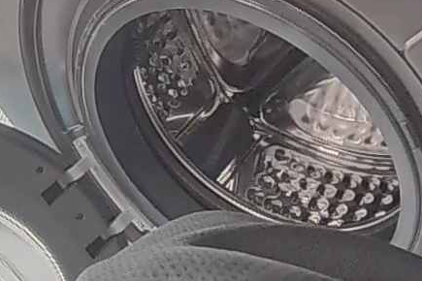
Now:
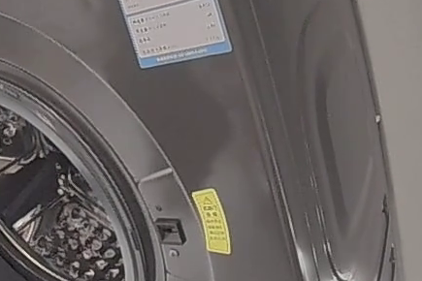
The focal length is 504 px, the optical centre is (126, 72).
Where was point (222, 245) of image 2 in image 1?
out of view
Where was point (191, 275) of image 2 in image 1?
out of view
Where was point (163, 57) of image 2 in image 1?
out of view
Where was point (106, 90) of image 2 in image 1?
out of view
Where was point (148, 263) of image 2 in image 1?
out of view
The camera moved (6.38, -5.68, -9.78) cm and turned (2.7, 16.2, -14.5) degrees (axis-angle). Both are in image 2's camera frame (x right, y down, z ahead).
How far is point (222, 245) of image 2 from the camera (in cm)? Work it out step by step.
Same point in image 1: out of view, so can't triangulate
Estimated depth ≈ 35.0 cm
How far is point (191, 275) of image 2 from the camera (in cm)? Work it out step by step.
Same point in image 1: out of view, so can't triangulate
Estimated depth ≈ 38.6 cm
